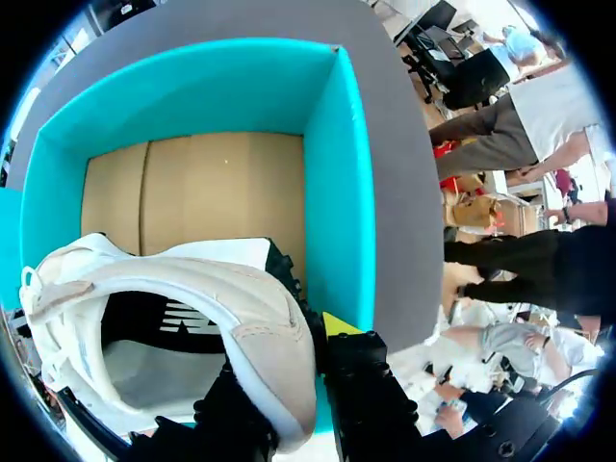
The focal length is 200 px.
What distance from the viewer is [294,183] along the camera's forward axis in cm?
23.5

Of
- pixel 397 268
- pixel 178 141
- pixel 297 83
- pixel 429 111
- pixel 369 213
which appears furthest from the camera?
pixel 429 111

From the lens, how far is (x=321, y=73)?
0.422ft

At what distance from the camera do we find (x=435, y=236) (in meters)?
0.29

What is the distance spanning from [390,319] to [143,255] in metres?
0.35

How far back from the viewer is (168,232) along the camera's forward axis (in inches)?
7.95

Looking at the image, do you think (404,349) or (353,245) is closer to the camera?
(353,245)

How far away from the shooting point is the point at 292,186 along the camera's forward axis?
23.4 cm

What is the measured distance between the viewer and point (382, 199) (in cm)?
26.5

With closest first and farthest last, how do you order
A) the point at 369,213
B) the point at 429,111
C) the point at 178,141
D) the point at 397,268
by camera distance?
1. the point at 369,213
2. the point at 178,141
3. the point at 397,268
4. the point at 429,111

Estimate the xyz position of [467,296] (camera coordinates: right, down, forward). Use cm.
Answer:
(139.1, 52.7, 129.2)

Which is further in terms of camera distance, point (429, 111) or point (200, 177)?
point (429, 111)

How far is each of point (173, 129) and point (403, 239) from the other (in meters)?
0.34

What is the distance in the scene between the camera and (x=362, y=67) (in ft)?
0.88

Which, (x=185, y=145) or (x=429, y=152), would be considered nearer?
(x=185, y=145)

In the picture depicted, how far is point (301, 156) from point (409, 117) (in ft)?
0.73

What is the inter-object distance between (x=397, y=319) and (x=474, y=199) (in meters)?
1.19

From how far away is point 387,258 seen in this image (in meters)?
0.27

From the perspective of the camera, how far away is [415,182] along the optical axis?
0.916 feet

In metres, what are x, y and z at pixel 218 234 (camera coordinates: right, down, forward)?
(-0.099, -0.002, 0.215)

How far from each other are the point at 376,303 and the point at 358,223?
19.8 centimetres

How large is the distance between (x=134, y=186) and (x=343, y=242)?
264 mm

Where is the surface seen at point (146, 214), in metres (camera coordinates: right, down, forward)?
(-0.197, -0.027, 0.195)
